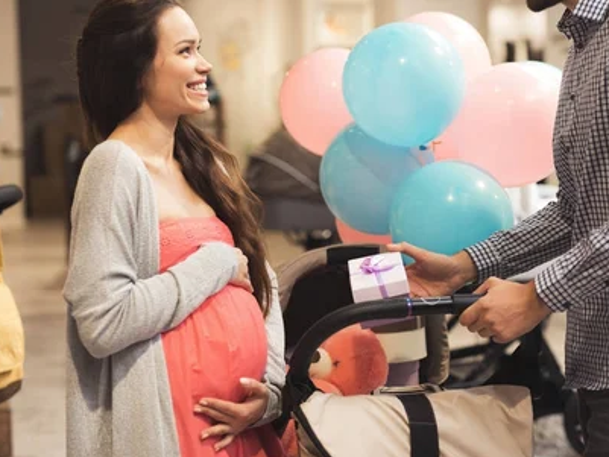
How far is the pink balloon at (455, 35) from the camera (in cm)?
354.1
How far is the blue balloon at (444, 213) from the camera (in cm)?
293.6
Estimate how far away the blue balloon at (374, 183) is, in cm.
323.4
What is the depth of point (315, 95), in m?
3.510
